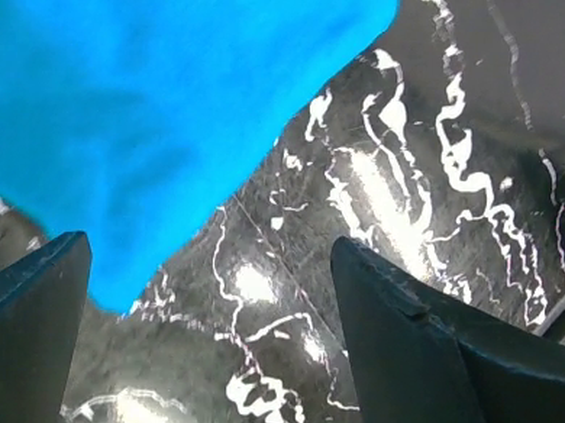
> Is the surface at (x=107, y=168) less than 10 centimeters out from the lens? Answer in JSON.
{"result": false}
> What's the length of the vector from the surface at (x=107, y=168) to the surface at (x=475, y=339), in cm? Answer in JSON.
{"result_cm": 13.3}
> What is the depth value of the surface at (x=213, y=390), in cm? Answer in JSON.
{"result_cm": 28.3}
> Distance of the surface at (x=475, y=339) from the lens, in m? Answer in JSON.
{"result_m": 0.086}
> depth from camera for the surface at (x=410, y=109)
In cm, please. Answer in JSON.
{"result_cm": 29.0}
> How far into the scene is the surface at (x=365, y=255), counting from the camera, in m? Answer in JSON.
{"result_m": 0.130}
